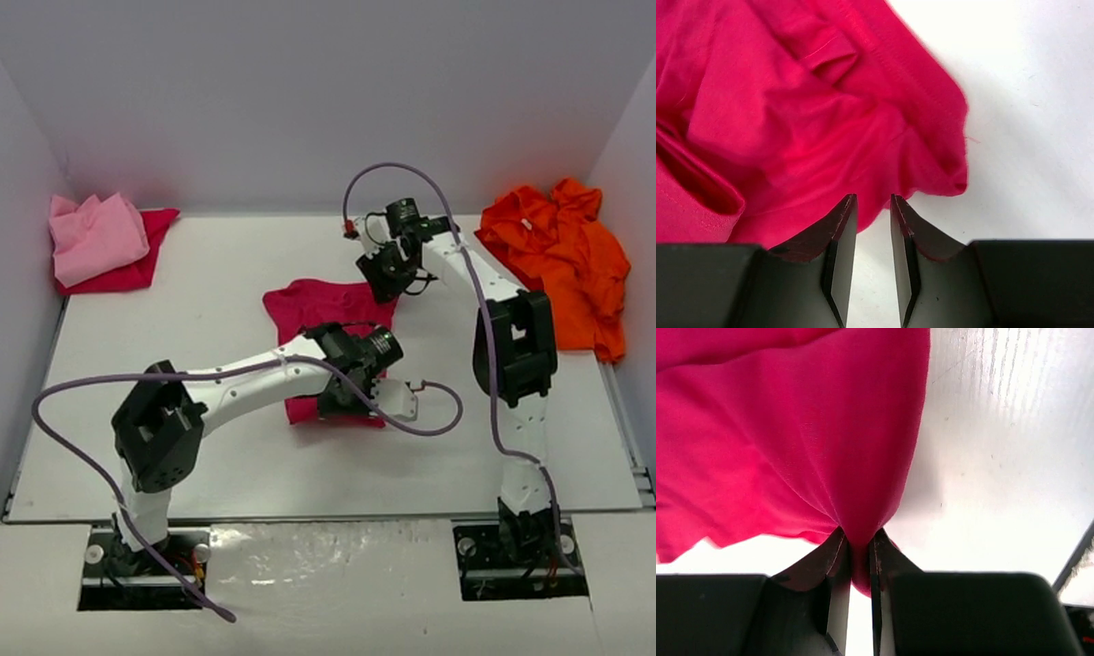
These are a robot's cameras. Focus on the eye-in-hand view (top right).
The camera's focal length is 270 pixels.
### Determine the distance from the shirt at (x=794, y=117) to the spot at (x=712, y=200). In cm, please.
The spot at (x=712, y=200) lies at a distance from the shirt at (x=794, y=117) of about 9.2 cm.

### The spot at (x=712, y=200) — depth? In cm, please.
Relative to the camera, the spot at (x=712, y=200) sits at a depth of 20.0 cm.

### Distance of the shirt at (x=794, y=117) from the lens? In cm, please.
The camera is separated from the shirt at (x=794, y=117) by 17.9 cm.

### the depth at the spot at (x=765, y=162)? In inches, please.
The depth of the spot at (x=765, y=162) is 7.7 in.

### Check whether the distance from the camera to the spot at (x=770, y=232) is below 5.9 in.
No.

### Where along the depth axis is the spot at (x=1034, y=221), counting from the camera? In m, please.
The range from the camera to the spot at (x=1034, y=221) is 0.209 m.

